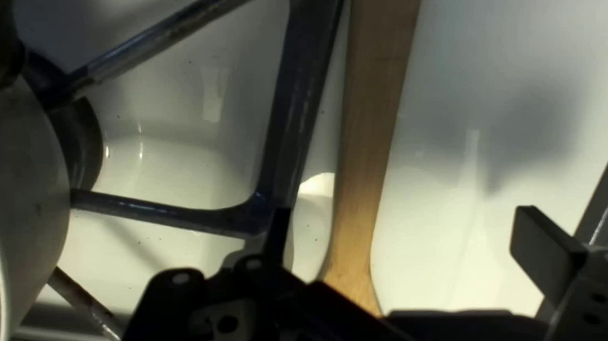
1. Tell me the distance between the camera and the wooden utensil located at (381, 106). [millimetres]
180
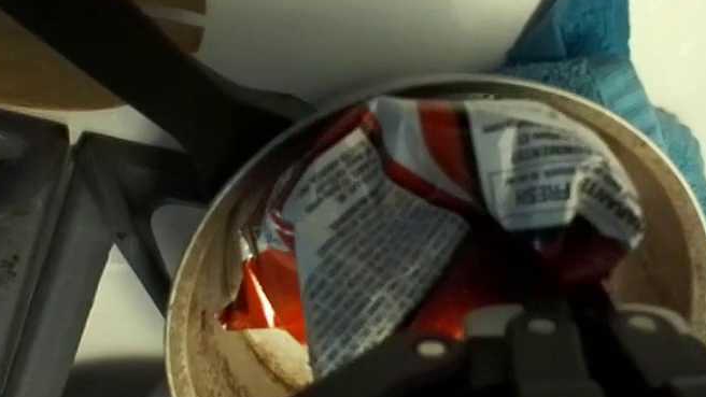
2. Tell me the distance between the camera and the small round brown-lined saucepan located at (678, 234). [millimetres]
237
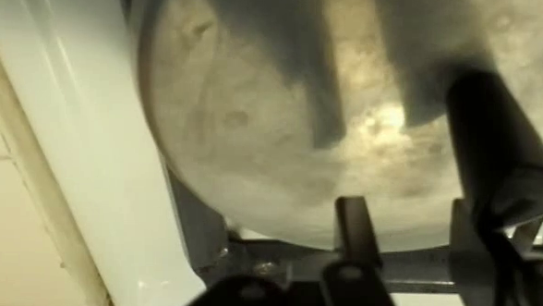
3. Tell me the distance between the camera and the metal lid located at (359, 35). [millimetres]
142
